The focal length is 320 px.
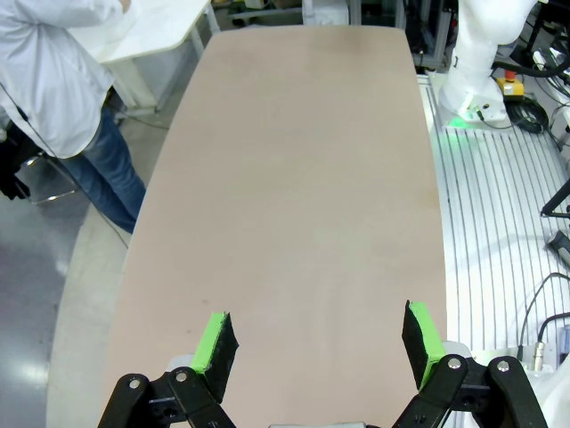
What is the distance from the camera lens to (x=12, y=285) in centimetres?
167.7

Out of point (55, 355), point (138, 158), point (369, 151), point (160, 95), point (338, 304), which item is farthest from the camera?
point (160, 95)

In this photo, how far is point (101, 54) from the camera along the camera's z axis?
1.044 metres

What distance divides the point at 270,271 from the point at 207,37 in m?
2.768

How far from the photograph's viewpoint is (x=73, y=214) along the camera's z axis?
6.100 feet

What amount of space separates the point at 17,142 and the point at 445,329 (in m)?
2.658

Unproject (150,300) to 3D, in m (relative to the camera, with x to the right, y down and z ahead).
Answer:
(-0.250, 0.149, 0.553)

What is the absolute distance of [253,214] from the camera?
604 millimetres

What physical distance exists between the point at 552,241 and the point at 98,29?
5.594 feet

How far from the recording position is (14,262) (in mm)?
1764

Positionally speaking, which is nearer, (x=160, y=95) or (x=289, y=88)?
(x=289, y=88)

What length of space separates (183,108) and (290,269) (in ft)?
1.678

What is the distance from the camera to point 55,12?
1.806ft

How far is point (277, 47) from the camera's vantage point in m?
0.841

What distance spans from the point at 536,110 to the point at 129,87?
2389 millimetres

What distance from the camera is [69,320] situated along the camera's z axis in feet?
4.996

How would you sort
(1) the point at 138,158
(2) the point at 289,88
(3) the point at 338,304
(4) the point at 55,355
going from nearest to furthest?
(3) the point at 338,304, (2) the point at 289,88, (4) the point at 55,355, (1) the point at 138,158

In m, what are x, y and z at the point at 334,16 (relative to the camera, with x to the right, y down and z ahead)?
(0.251, -1.044, 1.425)

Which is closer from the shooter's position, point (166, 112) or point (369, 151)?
point (369, 151)

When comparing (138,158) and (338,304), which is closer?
(338,304)

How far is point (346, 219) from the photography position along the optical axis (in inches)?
22.61

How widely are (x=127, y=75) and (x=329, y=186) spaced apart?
6.549 ft

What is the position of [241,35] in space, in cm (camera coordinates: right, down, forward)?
(-13.8, -58.0, 89.8)
